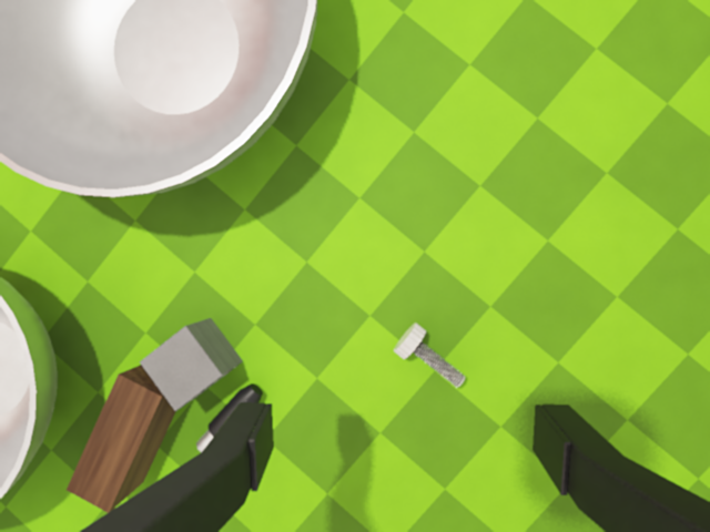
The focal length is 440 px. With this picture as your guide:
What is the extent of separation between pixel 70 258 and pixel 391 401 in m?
0.207

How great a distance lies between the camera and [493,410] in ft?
0.799

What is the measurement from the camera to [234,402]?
0.243 m

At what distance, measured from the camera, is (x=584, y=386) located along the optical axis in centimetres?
23.9

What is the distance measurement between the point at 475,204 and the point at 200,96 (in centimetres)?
16.6

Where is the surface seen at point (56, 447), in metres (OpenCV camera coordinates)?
(-0.180, 0.109, 0.267)

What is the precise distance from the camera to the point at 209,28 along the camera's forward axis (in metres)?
0.250

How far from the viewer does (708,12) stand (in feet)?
0.756

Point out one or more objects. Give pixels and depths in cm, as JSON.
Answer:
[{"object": "block", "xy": [191, 361], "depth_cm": 22.6}, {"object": "plug", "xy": [216, 421], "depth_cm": 24.4}, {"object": "bolt", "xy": [426, 355], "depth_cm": 23.3}, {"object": "bowl", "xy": [143, 88], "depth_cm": 25.4}]

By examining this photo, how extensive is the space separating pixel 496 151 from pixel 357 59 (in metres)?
0.092

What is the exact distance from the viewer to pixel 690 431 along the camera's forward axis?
234mm

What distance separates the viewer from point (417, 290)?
24.6 centimetres

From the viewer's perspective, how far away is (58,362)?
26.6cm

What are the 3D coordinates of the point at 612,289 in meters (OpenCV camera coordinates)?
(0.138, 0.013, 0.237)

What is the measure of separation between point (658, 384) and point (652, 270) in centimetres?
6.0
